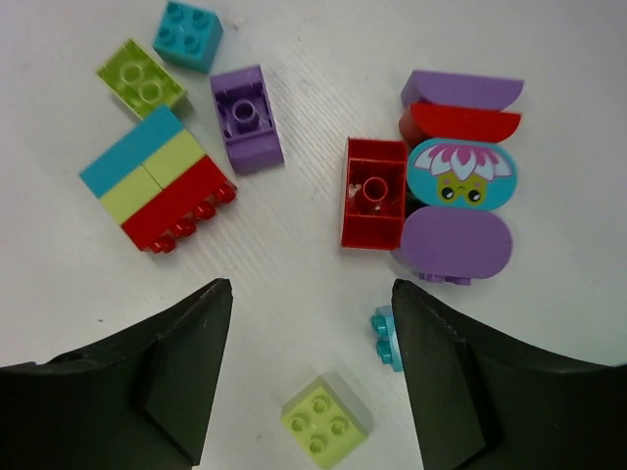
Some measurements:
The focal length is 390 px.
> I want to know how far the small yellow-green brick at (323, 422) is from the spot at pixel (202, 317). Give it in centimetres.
14.1 cm
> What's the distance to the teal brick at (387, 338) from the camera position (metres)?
0.221 m
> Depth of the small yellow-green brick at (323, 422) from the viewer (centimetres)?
22.0 cm
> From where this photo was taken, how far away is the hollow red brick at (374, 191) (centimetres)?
21.0 cm
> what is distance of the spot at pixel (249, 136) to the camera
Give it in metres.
0.223 m
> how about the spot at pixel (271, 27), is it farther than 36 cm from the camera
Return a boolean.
False
